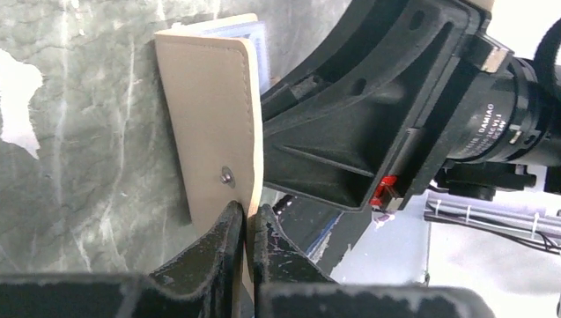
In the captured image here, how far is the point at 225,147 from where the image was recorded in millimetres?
133

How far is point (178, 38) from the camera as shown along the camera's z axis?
0.141m

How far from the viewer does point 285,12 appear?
26.4cm

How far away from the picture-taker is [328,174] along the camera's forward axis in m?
0.192

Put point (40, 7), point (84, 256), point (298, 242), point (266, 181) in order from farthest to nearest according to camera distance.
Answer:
point (298, 242) > point (266, 181) > point (84, 256) > point (40, 7)

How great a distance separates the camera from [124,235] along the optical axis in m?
0.173

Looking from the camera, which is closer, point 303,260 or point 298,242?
point 303,260

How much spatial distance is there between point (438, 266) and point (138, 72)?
1.042m

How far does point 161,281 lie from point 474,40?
13.8cm

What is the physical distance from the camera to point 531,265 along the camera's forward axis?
0.920m

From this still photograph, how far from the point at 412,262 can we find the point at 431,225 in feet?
0.588

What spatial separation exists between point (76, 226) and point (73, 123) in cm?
4.2

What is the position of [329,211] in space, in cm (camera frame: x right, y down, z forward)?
(4.7, 5.0, 36.2)

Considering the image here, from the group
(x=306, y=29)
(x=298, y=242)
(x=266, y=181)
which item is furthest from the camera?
(x=298, y=242)

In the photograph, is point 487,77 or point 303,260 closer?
point 303,260

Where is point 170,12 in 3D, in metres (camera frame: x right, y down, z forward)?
(-0.053, -0.070, 0.181)

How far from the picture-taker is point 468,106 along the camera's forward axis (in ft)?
0.520

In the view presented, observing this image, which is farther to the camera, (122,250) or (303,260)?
(122,250)

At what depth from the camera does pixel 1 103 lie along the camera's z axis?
4.92 inches

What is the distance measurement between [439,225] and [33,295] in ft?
3.425

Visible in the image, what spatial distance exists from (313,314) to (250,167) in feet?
0.306

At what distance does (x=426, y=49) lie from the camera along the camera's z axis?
150 millimetres

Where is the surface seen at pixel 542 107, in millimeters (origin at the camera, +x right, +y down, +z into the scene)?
(126, -25, 186)
